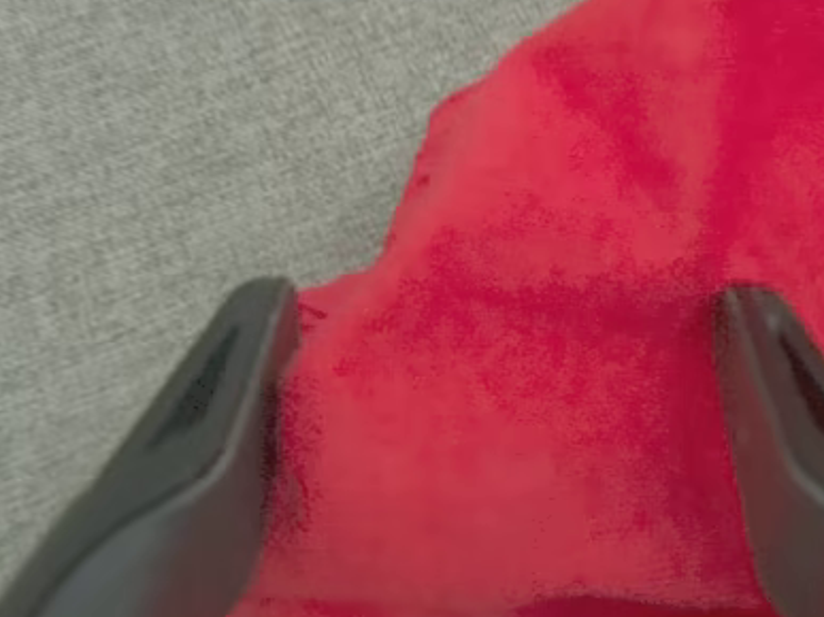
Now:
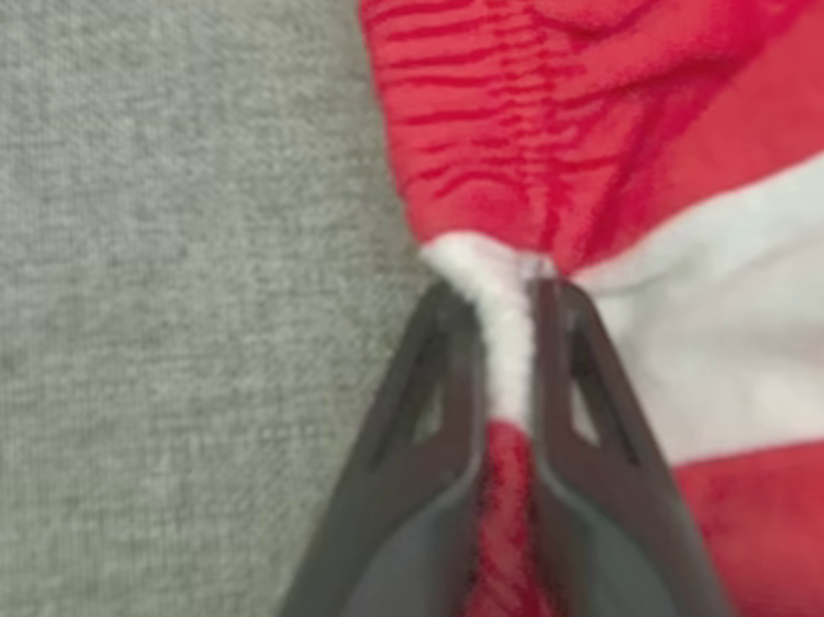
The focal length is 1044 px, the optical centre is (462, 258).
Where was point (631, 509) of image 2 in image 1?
on the gripper
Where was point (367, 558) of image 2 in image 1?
on the gripper
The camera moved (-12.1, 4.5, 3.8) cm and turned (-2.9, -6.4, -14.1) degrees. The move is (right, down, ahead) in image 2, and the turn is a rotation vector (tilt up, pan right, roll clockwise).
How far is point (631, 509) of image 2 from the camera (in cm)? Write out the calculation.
In image 1: it moves with the camera, so can't triangulate
Depth by eye ≈ 7.5 cm
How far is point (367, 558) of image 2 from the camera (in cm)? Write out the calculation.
In image 1: it moves with the camera, so can't triangulate
Depth by eye ≈ 7.0 cm
